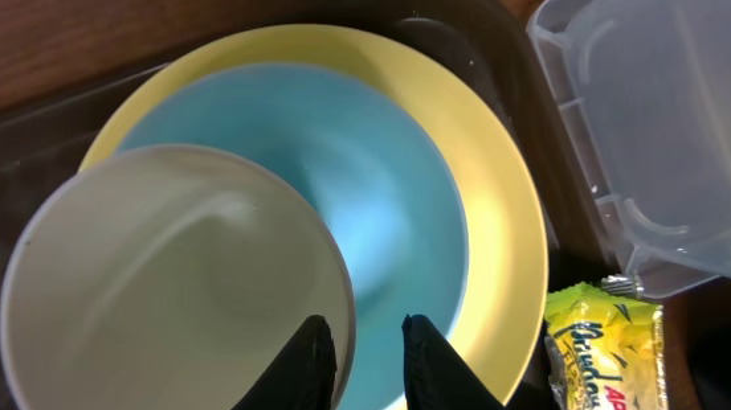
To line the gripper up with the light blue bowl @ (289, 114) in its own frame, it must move 3 centimeters up.
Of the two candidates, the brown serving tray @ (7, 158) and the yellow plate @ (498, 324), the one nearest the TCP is the yellow plate.
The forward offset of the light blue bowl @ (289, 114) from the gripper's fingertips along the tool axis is 8 centimeters.
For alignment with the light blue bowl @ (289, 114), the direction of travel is left.
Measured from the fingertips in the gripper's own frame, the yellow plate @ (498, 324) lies 6 centimeters right, 5 centimeters down and 6 centimeters forward.
